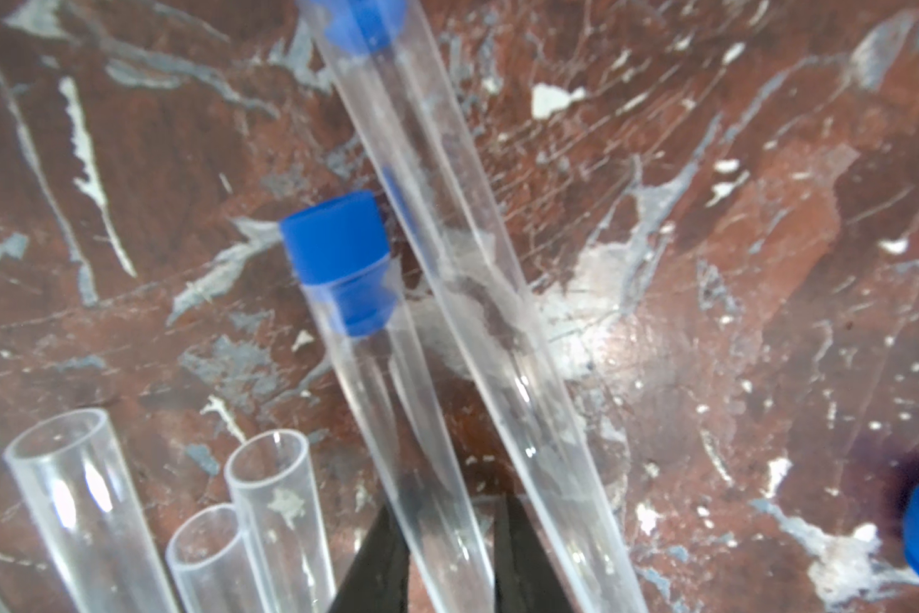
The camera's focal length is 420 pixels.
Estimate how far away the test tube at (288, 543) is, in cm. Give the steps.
True size ~ 1.8 cm
Edge pixels: (248, 551), (325, 536)
Size in pixels = sqrt((325 - 248)**2 + (551 - 536)**2) = 78 px
Depth = focal length * true size / size in pixels = 420 * 1.8 / 78 = 9.7 cm
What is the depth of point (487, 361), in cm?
8.2
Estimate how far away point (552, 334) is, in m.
0.082
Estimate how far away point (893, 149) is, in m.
0.070
